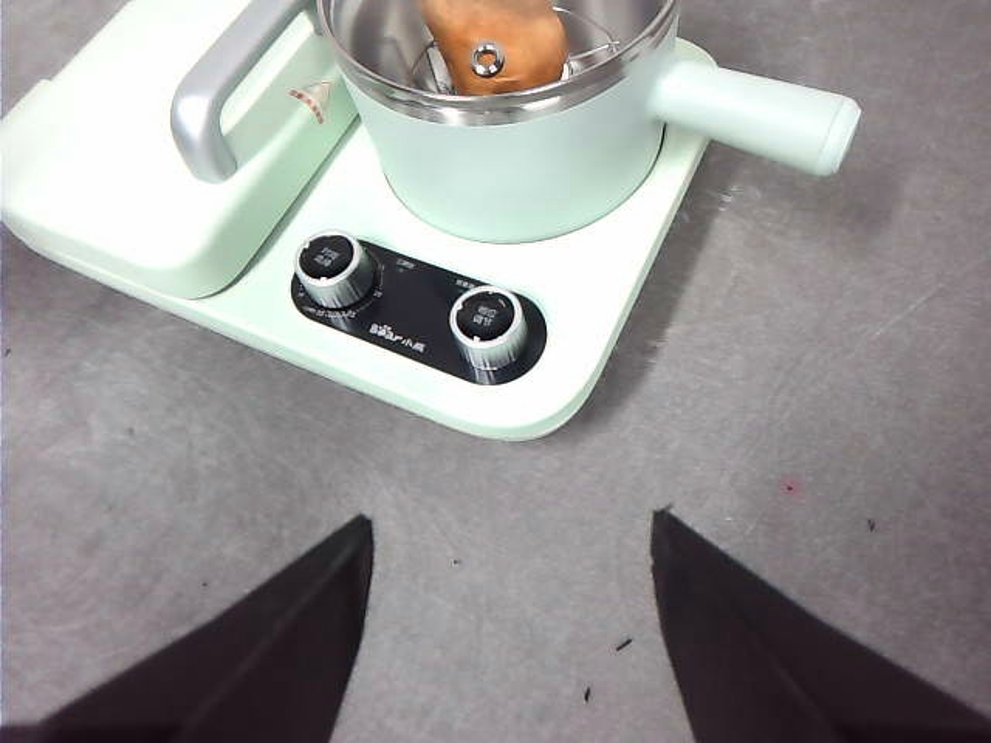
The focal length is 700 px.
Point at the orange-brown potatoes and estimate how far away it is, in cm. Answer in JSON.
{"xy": [488, 37], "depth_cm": 30.2}
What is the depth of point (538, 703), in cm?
30.3
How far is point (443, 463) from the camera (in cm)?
35.9
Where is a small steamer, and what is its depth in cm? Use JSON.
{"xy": [527, 155], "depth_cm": 29.4}
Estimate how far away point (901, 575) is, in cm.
30.9
